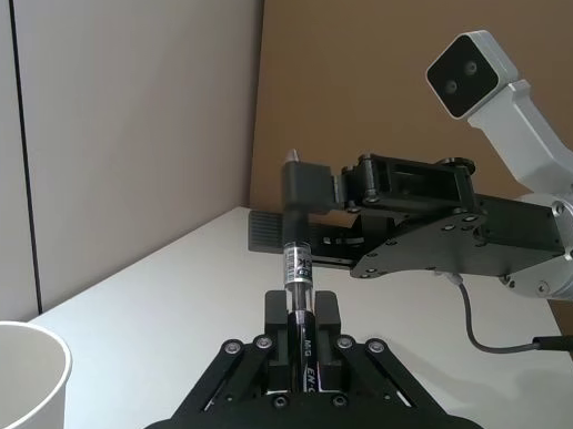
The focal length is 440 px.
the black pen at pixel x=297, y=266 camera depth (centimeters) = 17
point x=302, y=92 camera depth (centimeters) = 74
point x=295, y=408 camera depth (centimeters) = 12
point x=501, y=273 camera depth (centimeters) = 24
